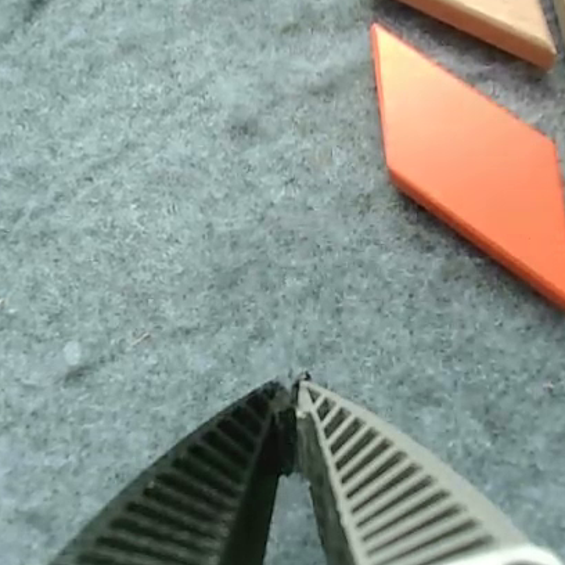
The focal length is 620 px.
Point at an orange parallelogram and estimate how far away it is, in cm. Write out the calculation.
Position in the image: (477, 162)
Endpoints: (437, 217), (511, 115)
Size in pixels = sqrt((511 - 437)**2 + (217 - 115)**2) = 126 px
True size ~ 2.6 cm
Distance from the camera = focal length * true size / size in pixels = 620 * 2.6 / 126 = 12.8 cm
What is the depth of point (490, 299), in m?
0.14
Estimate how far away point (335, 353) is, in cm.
14.0
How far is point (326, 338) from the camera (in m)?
0.14
